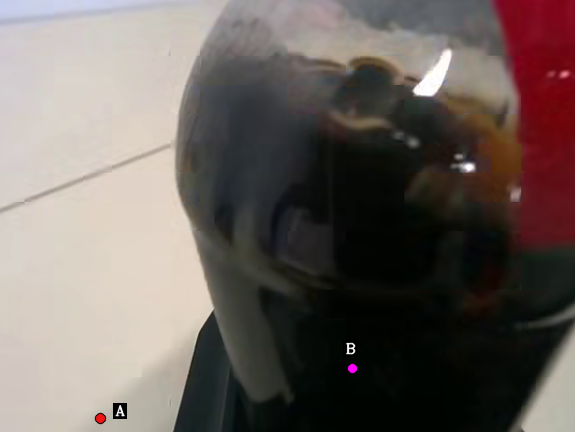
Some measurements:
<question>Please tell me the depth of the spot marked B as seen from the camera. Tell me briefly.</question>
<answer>Depth: 3.4 inches.</answer>
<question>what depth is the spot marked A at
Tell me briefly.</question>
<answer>Depth: 5.9 inches.</answer>
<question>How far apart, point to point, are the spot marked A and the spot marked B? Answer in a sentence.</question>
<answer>That's roughly 4.9 inches.</answer>
